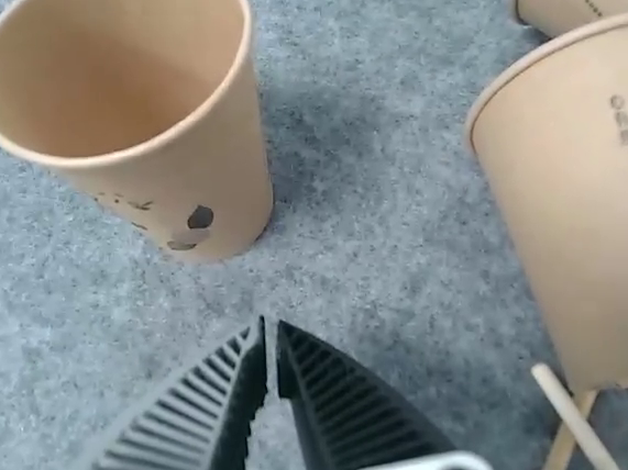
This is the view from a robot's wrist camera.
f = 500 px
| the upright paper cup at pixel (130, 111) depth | 0.163 m. |
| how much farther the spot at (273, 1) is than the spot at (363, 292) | 0.053 m. |
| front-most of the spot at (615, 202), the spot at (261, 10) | The spot at (615, 202). |
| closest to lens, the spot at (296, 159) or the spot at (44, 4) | The spot at (44, 4). |
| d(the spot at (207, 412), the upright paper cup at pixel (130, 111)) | 0.110 m. |
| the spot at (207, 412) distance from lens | 0.091 m. |
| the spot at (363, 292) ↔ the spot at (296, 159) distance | 0.055 m. |
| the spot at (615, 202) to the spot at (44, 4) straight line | 0.143 m. |
